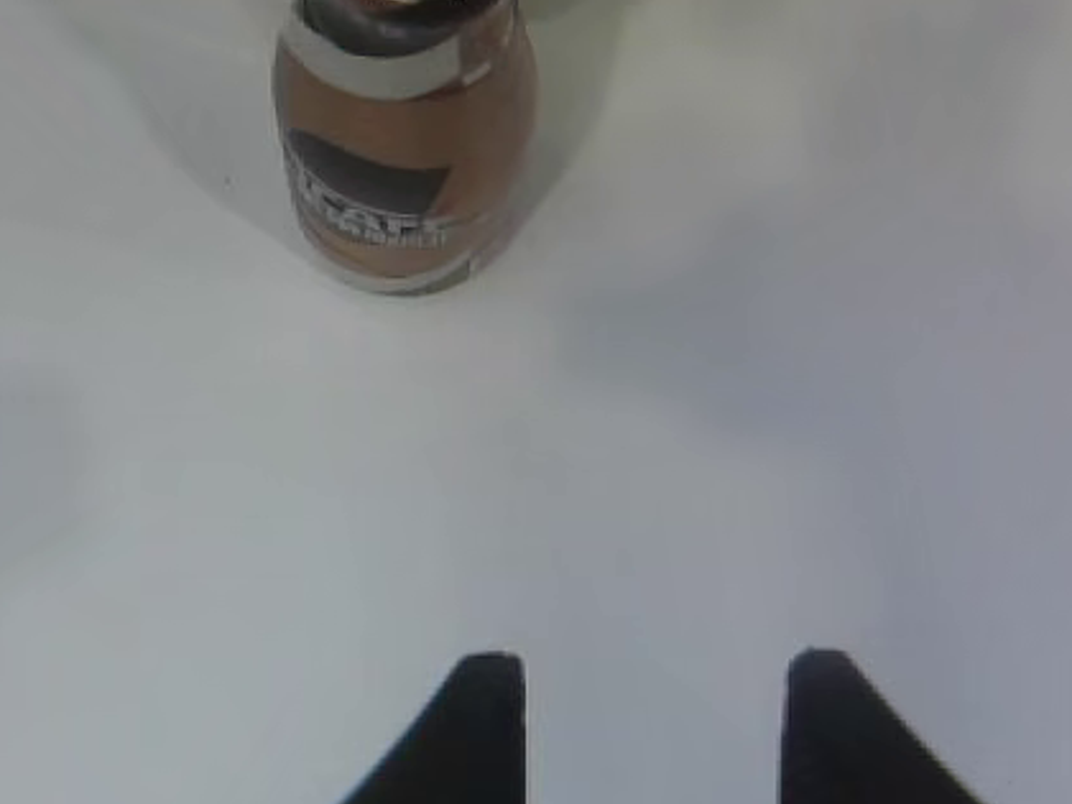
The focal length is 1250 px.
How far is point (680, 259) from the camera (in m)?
0.362
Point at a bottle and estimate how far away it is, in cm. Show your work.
Position in the image: (407, 57)
Opposite edges: (276, 67), (534, 67)
Apparent size = 534 - 276 = 258 px
Physical size ~ 5.2 cm
Depth = focal length * physical size / apparent size = 1250 * 5.2 / 258 = 25.2 cm
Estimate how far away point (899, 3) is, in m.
0.393
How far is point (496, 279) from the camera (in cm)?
35.1
